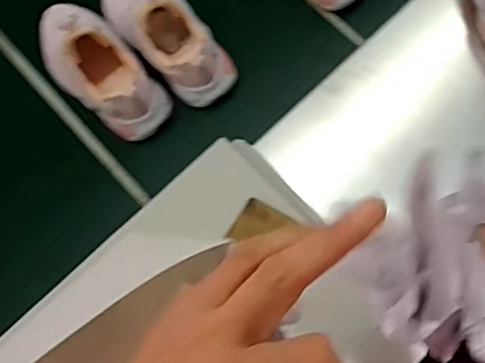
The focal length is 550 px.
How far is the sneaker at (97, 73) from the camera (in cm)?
62.7
